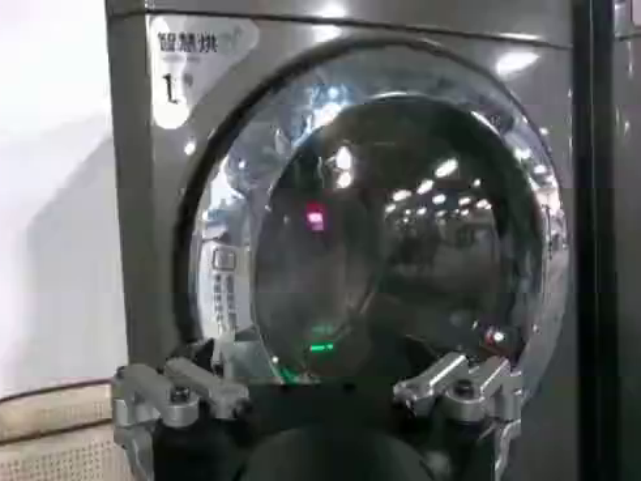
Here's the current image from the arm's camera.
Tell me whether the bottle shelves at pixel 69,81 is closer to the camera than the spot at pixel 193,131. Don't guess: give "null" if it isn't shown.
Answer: null
